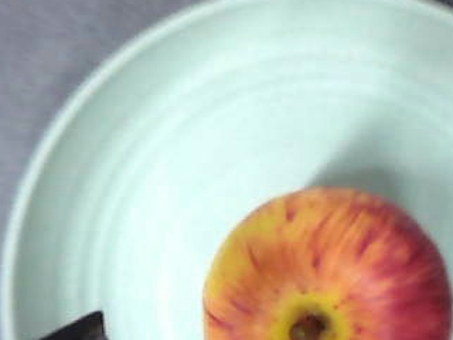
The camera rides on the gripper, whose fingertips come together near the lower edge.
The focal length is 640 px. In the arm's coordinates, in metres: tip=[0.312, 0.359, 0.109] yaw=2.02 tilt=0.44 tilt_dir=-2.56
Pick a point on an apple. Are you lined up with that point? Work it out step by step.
Apple: at (327, 296)
Going straight down, the gripper lands at: (320, 318)
Offset right in the picture: about 0.002 m
Offset up in the picture: about 0.005 m
Picture right, in the arm's axes = (cos(yaw), sin(yaw)) = (cos(2.02), sin(2.02)) = (-0.434, 0.901)
Picture up, in the arm's axes = (-sin(yaw), cos(yaw)) = (-0.901, -0.434)
Move = offset right * picture right + offset up * picture up = 0.002 * (-0.434, 0.901) + 0.005 * (-0.901, -0.434) = (-0.005, 0.000) m
Goal = tip + move = (0.312, 0.359) + (-0.005, 0.000) = (0.307, 0.359) m
Length of the move = sqrt((-0.005)^2 + 0.000^2) = 0.005 m
Lined up (within 0.02 m)? 0.005 < 0.02, so yes
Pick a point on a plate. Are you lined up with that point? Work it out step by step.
Plate: at (278, 88)
Going straight down, the gripper lands at: (320, 318)
Offset right in the picture: about -0.018 m
Offset up in the picture: about 0.072 m
Picture right, in the arm's axes = (cos(yaw), sin(yaw)) = (cos(2.02), sin(2.02)) = (-0.434, 0.901)
Picture up, in the arm's axes = (-sin(yaw), cos(yaw)) = (-0.901, -0.434)
Move = offset right * picture right + offset up * picture up = -0.018 * (-0.434, 0.901) + 0.072 * (-0.901, -0.434) = (-0.057, -0.047) m
Goal = tip + move = (0.312, 0.359) + (-0.057, -0.047) = (0.255, 0.312) m
Length of the move = sqrt((-0.057)^2 + (-0.047)^2) = 0.074 m
Lined up (within 0.02 m)? 0.074 >= 0.02, so no
